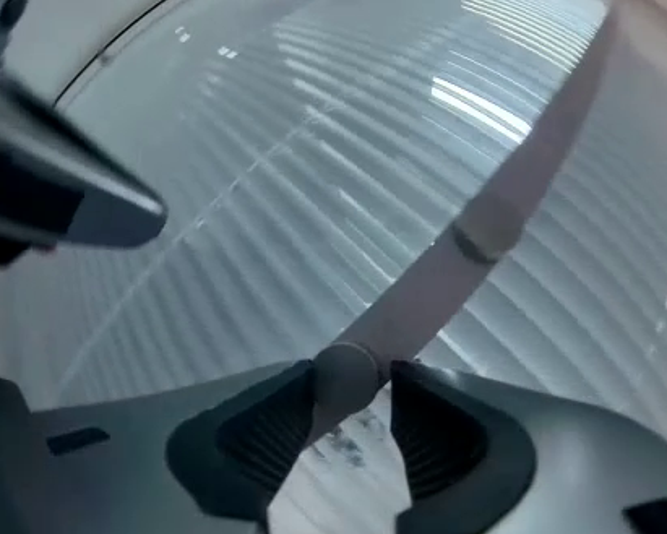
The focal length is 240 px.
> What is the distance between the camera and pixel x=187, y=346, in inches? Roughly is fine.
7 inches.
> Determine whether pixel x=354, y=59 is positioned farther from the camera than the wand near x=474, y=231. Return a boolean.
True
> distance from the wand near x=474, y=231 to pixel x=174, y=182, in inches? Roughly is fine.
11 inches.
> What's the z-distance of pixel x=208, y=54 from the camera, in inches? Roughly is fine.
12 inches.
